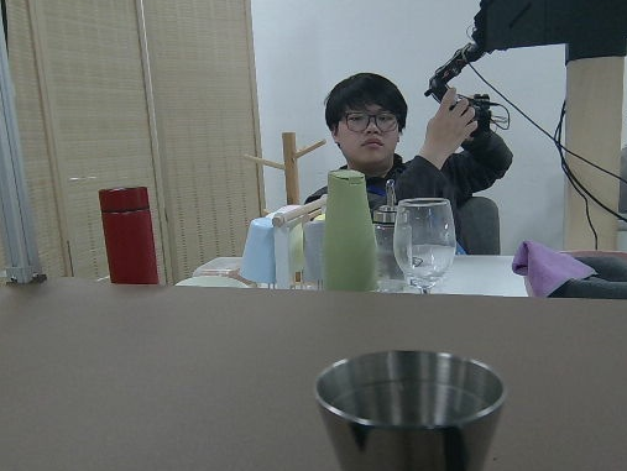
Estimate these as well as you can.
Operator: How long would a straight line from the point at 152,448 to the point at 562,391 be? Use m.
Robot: 0.266 m.
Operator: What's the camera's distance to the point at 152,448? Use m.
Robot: 0.343 m.
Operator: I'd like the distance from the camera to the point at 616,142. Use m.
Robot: 1.067 m.
